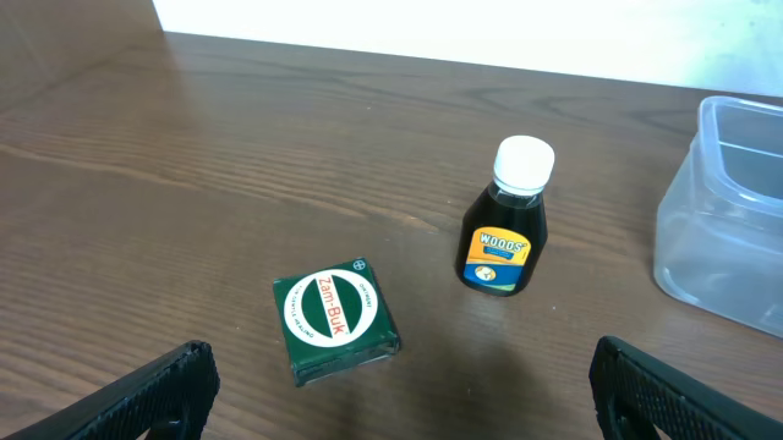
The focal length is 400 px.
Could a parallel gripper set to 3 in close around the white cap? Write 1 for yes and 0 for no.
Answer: 1
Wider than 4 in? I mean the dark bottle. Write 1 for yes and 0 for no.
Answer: 0
